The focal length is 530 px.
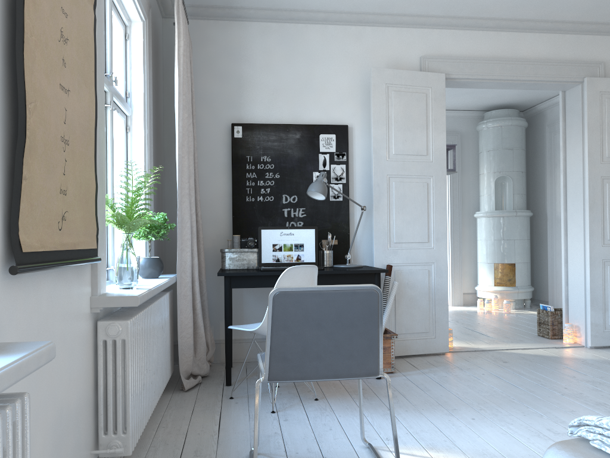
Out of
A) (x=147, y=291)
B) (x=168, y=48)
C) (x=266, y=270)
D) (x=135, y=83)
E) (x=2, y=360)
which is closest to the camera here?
(x=2, y=360)

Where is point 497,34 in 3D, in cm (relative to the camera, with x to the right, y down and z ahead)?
(166, -176, 456)

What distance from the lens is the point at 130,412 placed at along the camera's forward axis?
2119 millimetres

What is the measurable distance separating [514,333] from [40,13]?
16.6ft

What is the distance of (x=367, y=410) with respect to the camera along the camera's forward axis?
2.98m

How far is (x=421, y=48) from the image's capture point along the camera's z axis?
4.47 metres

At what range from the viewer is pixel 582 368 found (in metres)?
3.89

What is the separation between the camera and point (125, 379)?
86.7 inches

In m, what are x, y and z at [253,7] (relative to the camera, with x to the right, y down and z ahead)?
(-0.41, -1.83, 4.19)

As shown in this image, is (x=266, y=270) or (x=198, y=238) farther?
(x=198, y=238)

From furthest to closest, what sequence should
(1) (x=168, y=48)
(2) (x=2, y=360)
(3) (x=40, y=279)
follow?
(1) (x=168, y=48) → (3) (x=40, y=279) → (2) (x=2, y=360)

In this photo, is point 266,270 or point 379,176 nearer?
point 266,270

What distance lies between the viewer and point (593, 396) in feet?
10.5

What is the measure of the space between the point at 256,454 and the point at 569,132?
14.0 ft

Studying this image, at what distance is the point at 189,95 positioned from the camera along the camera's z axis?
3.55m

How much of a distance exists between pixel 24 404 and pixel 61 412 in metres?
0.71

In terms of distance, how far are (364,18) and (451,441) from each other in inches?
131

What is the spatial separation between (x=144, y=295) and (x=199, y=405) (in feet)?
3.83

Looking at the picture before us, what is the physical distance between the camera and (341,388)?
11.3 ft

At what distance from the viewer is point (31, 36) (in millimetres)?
1403

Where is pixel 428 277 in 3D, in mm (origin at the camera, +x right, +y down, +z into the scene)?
(1022, 316, 4367)

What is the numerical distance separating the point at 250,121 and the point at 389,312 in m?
1.88

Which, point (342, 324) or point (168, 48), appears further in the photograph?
point (168, 48)
